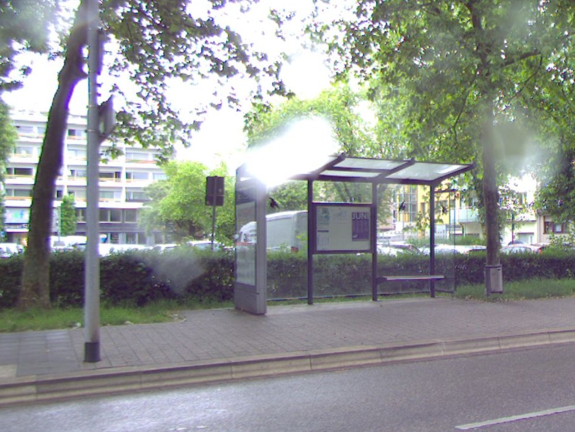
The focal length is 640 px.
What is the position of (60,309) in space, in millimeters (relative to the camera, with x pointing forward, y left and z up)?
(11653, 3729, -1511)

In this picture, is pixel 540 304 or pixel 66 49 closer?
pixel 540 304

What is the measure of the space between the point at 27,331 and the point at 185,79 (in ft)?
31.6

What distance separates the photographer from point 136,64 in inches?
649

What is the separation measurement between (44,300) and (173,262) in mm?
2670

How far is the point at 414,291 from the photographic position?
14.2m

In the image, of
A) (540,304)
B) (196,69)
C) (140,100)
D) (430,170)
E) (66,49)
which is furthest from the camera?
(140,100)

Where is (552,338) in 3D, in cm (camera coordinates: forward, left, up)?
(923, -403, -181)

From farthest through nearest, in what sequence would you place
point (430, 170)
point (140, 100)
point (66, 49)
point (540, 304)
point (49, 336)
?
point (140, 100) → point (430, 170) → point (66, 49) → point (540, 304) → point (49, 336)

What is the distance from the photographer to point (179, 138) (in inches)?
683

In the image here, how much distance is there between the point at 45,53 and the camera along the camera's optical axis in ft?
67.2

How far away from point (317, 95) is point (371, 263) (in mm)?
26177

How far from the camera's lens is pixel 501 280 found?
14768mm

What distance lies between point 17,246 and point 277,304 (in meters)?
5.36

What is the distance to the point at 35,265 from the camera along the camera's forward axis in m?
12.1

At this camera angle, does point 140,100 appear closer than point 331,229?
No

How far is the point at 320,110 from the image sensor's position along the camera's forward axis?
4061 centimetres

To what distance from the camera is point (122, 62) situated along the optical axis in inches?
645

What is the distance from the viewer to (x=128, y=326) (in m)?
9.98

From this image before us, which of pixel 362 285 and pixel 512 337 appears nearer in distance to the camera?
pixel 512 337

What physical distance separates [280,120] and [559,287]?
29633 millimetres

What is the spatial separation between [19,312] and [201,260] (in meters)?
3.88

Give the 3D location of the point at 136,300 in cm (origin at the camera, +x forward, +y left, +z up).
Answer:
(1386, 300, -165)
